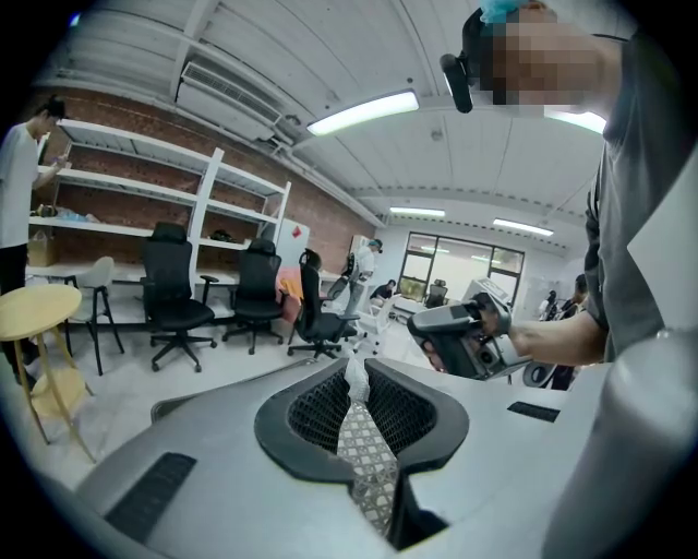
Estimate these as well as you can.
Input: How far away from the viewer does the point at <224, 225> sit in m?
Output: 1.77 meters
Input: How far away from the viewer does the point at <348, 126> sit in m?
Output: 1.25 meters
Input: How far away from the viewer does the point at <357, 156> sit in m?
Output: 2.21 meters
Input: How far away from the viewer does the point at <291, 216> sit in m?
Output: 2.57 meters
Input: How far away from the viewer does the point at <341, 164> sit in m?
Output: 2.50 meters
